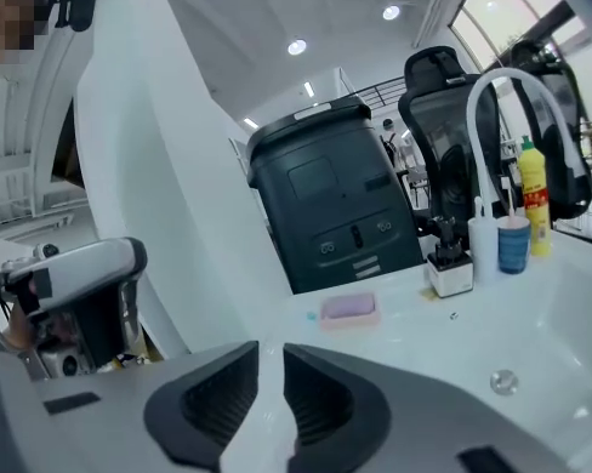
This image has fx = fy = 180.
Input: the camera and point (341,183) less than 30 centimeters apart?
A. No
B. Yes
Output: A
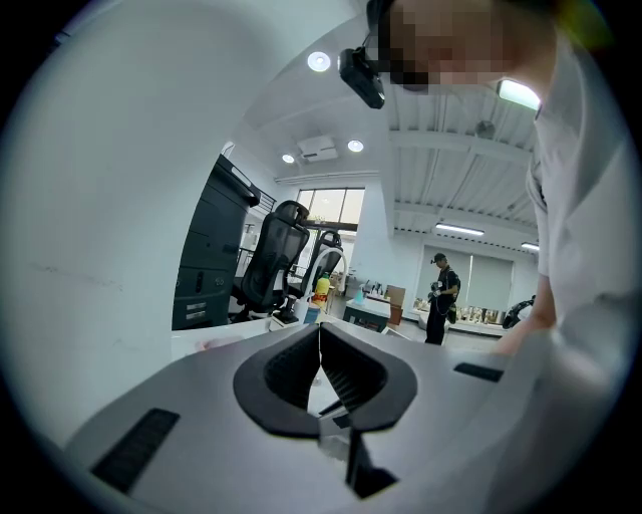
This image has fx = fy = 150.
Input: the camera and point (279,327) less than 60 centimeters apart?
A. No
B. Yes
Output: B
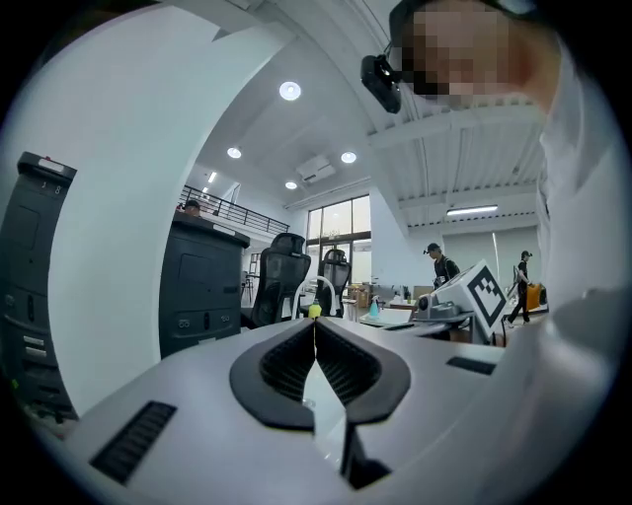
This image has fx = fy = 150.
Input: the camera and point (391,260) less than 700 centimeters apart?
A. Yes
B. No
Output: A
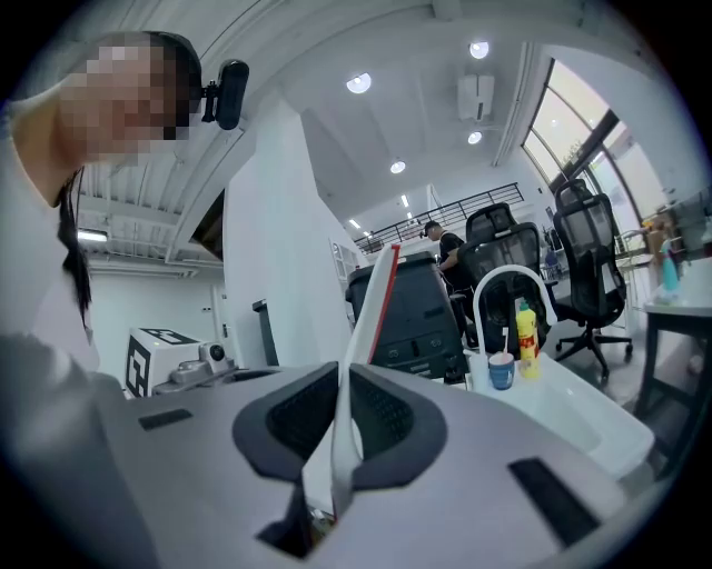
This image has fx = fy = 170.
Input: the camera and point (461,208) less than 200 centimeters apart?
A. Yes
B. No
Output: B
